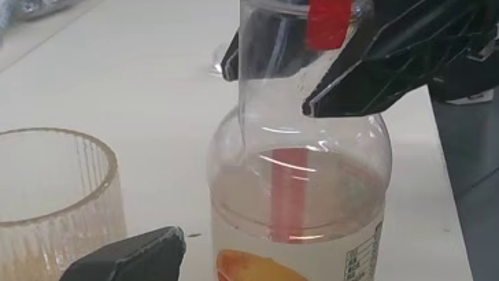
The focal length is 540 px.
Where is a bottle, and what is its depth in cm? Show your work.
Position in the image: (298, 181)
Endpoints: (209, 157), (388, 179)
Apparent size = sqrt((388 - 209)^2 + (179 - 157)^2) = 180 px
Real size: about 5.8 cm
Distance from the camera = focal length * real size / apparent size = 540 * 5.8 / 180 = 17.4 cm
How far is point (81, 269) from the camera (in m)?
0.073
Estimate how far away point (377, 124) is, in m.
0.174
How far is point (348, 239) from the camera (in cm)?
17.8
